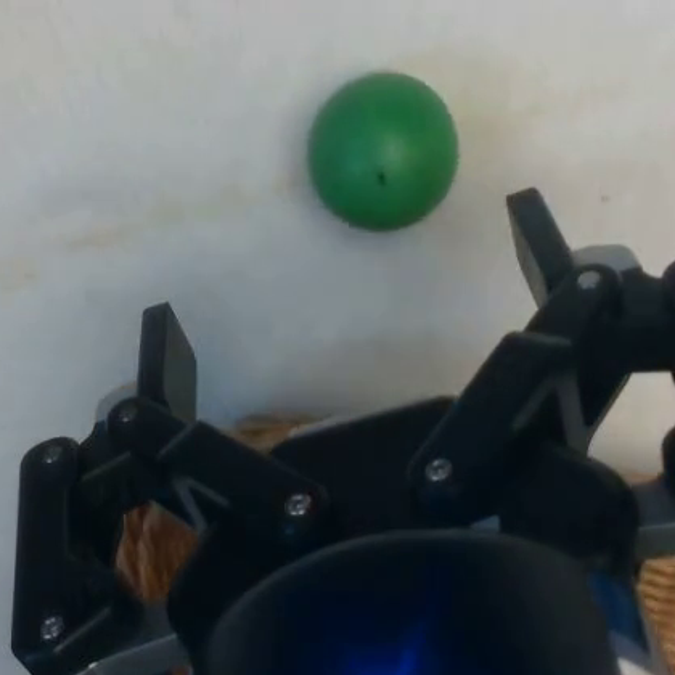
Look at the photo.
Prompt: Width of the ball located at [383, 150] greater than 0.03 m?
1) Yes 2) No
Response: 1

